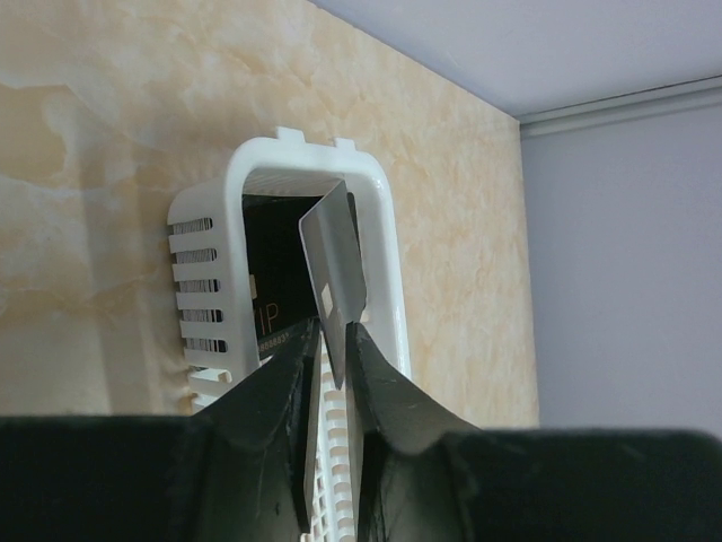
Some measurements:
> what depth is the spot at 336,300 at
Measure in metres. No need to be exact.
Maybe 0.15 m.
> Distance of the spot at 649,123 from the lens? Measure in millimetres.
636 mm, roughly.
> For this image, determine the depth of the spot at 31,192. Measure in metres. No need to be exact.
Looks like 0.13 m.
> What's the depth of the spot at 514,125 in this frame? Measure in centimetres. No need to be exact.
About 64 cm.
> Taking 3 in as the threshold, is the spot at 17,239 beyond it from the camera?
Yes
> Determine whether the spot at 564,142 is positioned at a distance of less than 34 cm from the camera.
No
